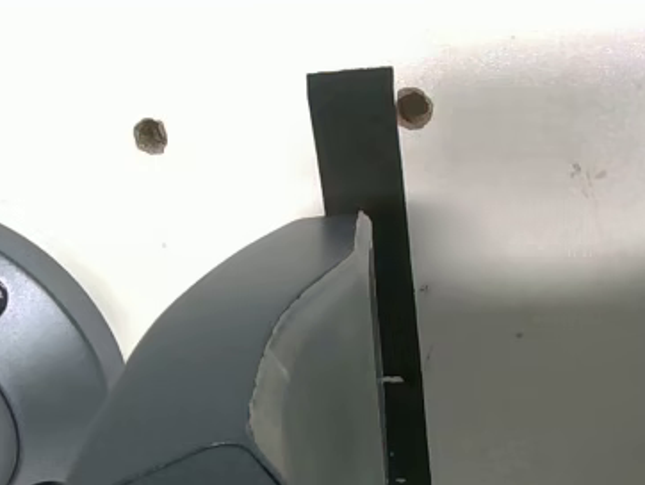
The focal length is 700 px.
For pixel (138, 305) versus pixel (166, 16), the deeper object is pixel (138, 305).
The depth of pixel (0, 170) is 0.184 m.
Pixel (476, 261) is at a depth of 0.170 m.
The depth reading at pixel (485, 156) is 0.161 m.
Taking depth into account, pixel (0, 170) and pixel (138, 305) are 0.049 m apart.
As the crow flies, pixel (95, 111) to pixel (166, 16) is 0.030 m.
